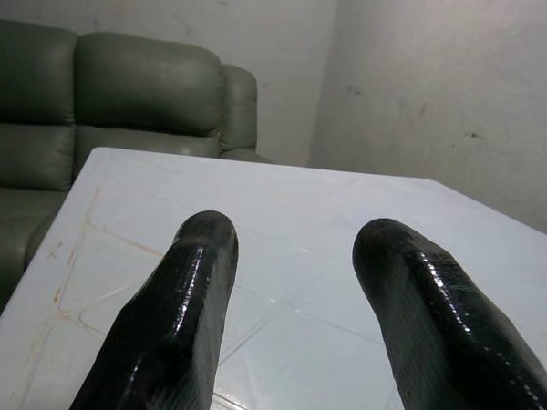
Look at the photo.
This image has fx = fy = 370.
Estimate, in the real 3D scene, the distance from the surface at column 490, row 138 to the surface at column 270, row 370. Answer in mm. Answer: ~886 millimetres
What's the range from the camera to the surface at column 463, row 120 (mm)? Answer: 979 millimetres or so.
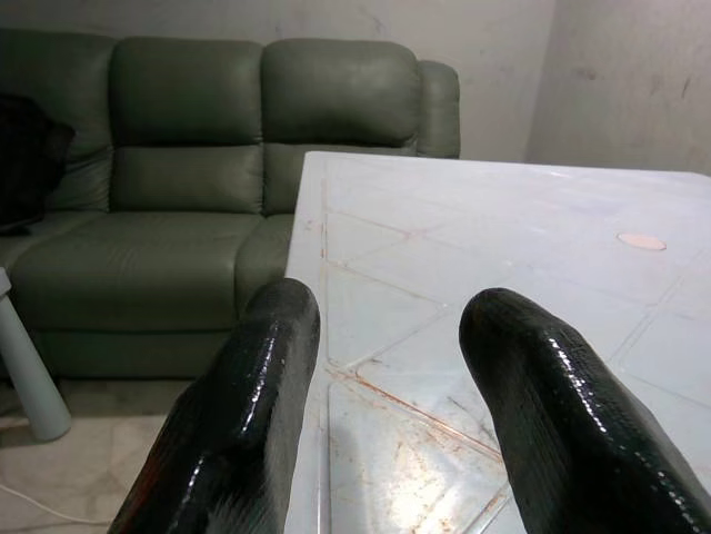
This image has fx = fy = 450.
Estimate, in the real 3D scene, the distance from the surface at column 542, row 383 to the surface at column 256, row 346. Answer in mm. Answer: ~44 millimetres
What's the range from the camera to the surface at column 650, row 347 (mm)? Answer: 308 millimetres or so.
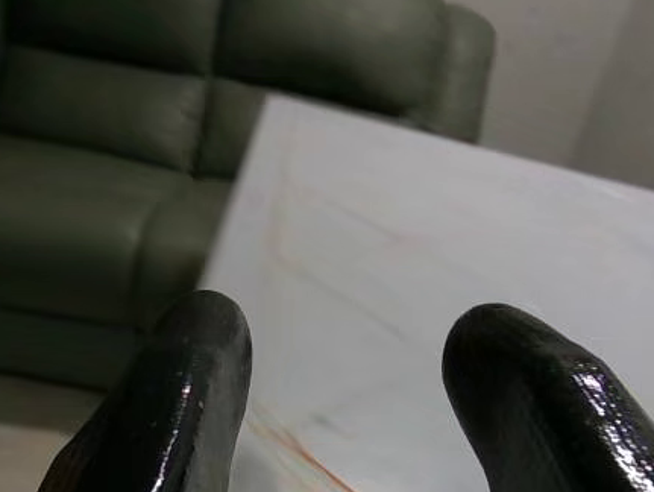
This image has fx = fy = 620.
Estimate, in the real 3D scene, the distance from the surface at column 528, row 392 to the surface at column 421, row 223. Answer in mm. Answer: ~425 millimetres
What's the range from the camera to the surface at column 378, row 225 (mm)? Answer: 469 millimetres or so.
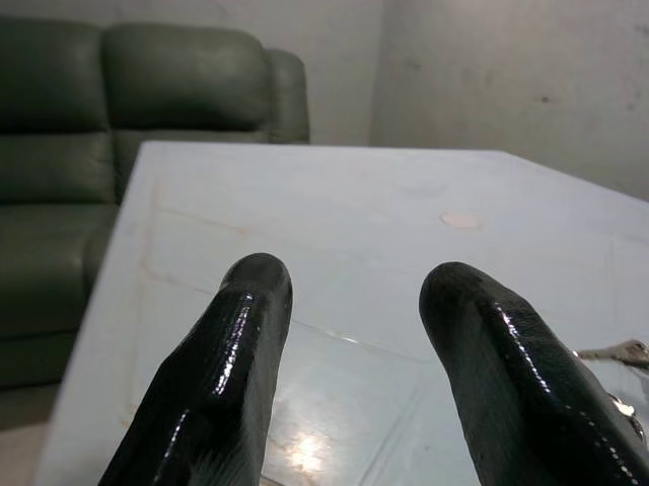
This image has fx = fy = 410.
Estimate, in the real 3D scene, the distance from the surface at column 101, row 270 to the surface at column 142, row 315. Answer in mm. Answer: ~80 millimetres
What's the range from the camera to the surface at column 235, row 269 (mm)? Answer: 90 millimetres or so.
